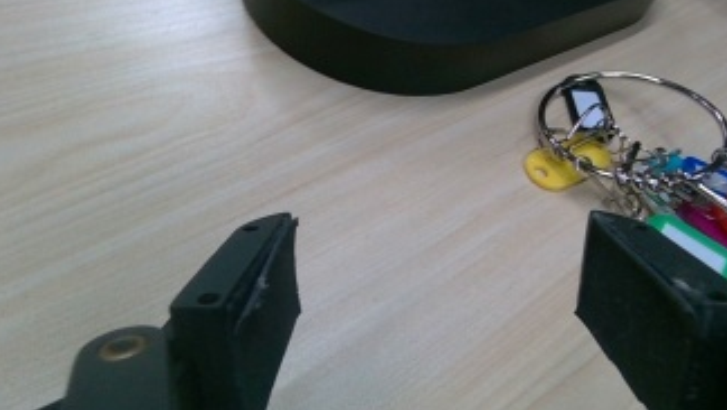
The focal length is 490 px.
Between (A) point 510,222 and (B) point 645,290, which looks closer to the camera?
(B) point 645,290

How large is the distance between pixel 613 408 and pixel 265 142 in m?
0.156

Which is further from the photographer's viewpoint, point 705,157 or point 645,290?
point 705,157

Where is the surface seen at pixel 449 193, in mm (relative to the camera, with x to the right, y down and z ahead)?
(35, -4, 194)

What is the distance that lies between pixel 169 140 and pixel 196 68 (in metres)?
0.041

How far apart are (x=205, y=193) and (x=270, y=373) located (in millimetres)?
104

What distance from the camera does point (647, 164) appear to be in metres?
0.210

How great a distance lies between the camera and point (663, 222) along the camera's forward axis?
19.5 cm

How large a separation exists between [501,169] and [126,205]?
0.477ft

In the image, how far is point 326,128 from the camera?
203mm

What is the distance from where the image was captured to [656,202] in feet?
0.652

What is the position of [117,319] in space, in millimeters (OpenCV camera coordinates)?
(-71, 33, 144)

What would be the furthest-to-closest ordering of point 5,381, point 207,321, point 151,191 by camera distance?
point 151,191
point 5,381
point 207,321

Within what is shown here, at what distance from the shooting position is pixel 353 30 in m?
0.199

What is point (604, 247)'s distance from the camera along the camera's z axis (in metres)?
0.087

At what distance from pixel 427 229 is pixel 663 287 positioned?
114 millimetres

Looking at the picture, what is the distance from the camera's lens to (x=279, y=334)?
0.295 feet

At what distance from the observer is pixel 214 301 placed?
7.0 centimetres

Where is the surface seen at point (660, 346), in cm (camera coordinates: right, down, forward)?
(4.5, 2.2, 7.1)

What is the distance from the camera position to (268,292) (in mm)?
83

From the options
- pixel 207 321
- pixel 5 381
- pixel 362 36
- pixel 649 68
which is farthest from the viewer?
pixel 649 68

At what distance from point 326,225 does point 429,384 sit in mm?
65
